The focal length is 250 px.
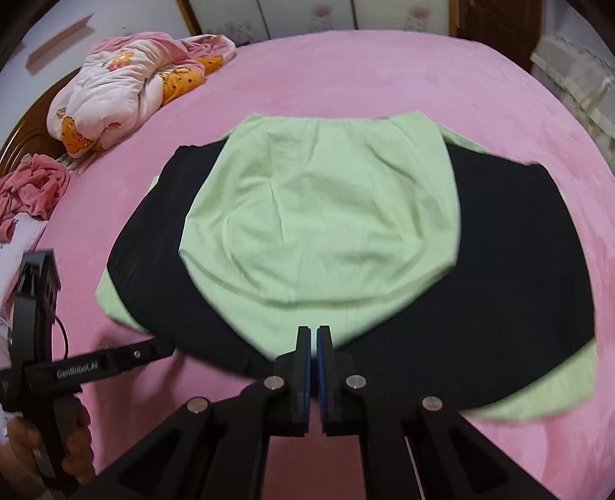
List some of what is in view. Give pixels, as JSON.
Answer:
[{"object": "pink printed quilt", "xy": [126, 88]}, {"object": "wooden headboard", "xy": [17, 140]}, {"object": "red cloth", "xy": [25, 193]}]

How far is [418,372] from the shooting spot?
0.15m

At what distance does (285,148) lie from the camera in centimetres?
27.8

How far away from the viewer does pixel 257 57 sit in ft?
2.62

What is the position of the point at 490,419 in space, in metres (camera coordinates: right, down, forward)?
(0.141, 0.126, 0.115)

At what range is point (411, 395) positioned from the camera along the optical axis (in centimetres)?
14.4

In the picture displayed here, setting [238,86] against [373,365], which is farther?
[238,86]

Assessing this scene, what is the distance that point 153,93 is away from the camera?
2.097 feet

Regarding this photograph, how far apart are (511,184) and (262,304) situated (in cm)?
29.5

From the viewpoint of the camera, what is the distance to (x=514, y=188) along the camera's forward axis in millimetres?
202

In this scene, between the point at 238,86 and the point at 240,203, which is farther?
the point at 238,86

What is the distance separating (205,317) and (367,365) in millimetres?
145

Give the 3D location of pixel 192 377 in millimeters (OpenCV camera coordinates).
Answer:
(-104, 112, 182)

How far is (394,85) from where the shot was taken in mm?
390

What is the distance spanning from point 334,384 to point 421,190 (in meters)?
0.20

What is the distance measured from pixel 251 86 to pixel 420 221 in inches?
22.95

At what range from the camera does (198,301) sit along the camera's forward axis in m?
0.21

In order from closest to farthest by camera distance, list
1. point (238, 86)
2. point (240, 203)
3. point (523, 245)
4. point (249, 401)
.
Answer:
point (249, 401) < point (523, 245) < point (240, 203) < point (238, 86)
